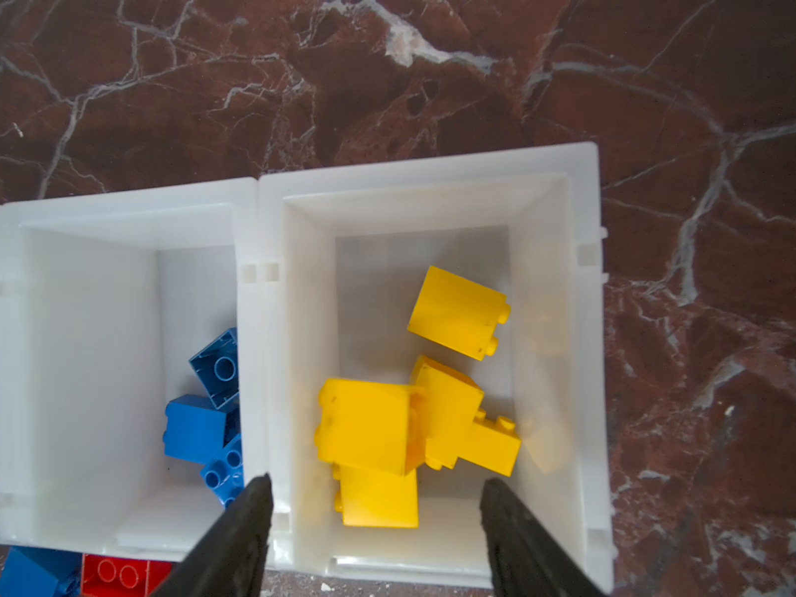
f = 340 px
(1) With 12 o'clock as straight ahead, which is closer to the direction of the white three-part bin at 67,299 for a viewer in front of the camera looking back at it: 9 o'clock or 3 o'clock?
1. 3 o'clock
2. 9 o'clock
Solution: 1.
(2) To spot the white three-part bin at 67,299 near the end of an edge-to-edge sweep of the photo, should the sweep begin at the left or right edge?
1. right
2. left
Solution: 1.
